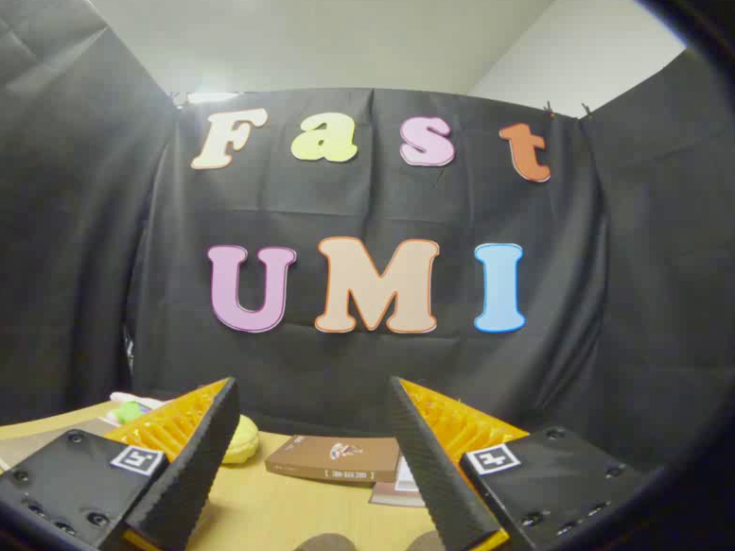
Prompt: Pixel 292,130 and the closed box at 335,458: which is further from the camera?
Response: pixel 292,130

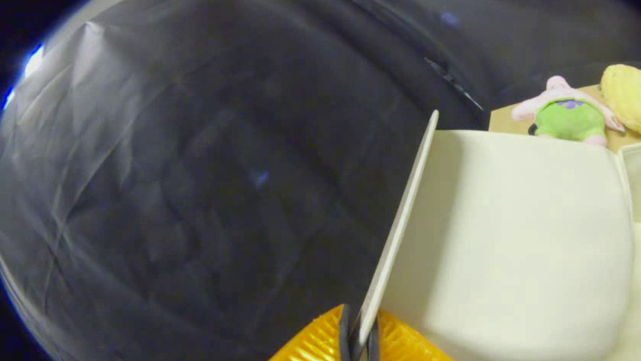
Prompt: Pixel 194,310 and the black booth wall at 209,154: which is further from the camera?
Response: the black booth wall at 209,154

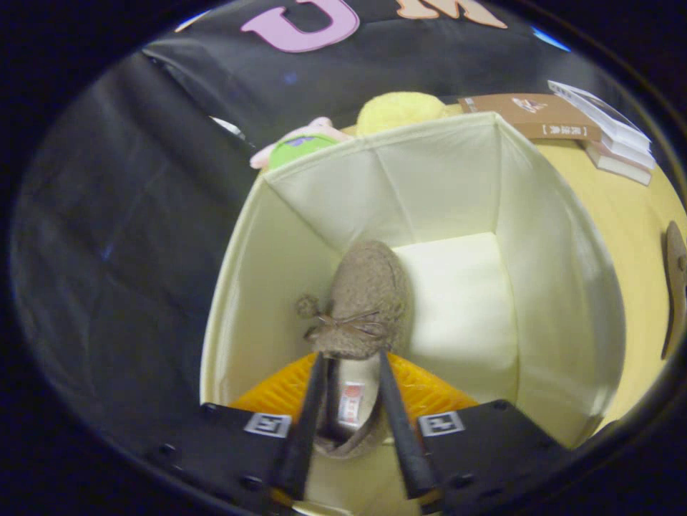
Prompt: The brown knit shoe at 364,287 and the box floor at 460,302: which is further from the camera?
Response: the box floor

